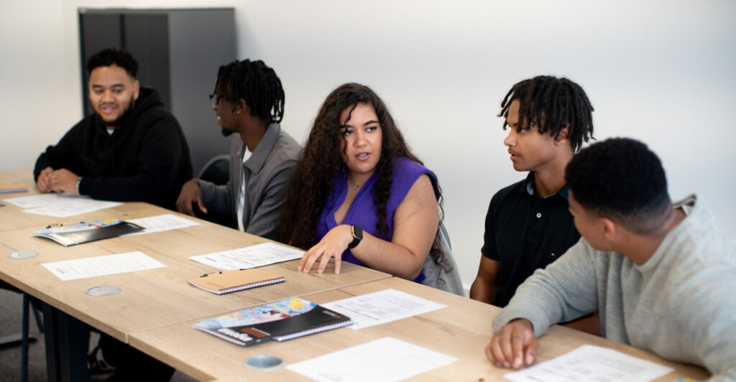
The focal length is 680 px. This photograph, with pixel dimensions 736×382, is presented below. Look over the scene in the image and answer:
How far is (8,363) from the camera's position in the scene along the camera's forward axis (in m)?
3.07

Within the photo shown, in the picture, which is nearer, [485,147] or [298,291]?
[298,291]

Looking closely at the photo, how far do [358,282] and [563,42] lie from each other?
196cm

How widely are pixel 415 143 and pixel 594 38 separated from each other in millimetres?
1228

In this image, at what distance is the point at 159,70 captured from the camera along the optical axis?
473cm

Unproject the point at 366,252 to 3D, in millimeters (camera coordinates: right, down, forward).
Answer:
(-3, 186, 2039)

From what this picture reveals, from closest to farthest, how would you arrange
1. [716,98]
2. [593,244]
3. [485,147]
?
1. [593,244]
2. [716,98]
3. [485,147]

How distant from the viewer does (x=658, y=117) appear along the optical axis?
3025mm

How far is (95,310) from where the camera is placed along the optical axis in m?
1.61

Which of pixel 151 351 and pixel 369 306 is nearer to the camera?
pixel 151 351

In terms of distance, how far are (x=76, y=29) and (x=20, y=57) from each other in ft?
1.66

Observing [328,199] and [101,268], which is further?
[328,199]

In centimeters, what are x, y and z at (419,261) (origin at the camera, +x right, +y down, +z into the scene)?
(16, 22, 211)

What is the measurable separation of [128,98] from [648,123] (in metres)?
2.51

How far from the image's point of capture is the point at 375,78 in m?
4.14

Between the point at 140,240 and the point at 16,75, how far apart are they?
4011 mm

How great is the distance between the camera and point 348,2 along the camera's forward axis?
4266 mm

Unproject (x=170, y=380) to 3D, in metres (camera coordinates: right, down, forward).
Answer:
(-0.82, 0.79, 2.82)

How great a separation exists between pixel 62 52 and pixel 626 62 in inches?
185

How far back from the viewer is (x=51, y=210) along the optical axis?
2.83 metres

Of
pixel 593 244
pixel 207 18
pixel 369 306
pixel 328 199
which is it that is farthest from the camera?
pixel 207 18

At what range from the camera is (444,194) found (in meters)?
3.92

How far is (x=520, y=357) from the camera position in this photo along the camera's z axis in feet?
4.17
